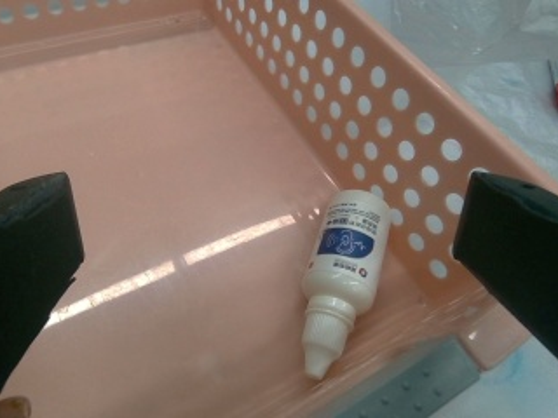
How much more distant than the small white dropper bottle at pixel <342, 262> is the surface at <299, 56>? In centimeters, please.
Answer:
5.0 cm.
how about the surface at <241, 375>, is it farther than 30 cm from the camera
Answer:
Nope.
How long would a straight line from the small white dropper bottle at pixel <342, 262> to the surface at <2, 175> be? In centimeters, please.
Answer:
17.5 cm.
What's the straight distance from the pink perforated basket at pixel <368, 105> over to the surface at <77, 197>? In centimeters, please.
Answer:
14.8 cm.
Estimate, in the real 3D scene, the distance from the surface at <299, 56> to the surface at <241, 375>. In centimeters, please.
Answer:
16.1 cm.
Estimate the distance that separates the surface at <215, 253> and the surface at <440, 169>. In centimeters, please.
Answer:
10.5 cm.
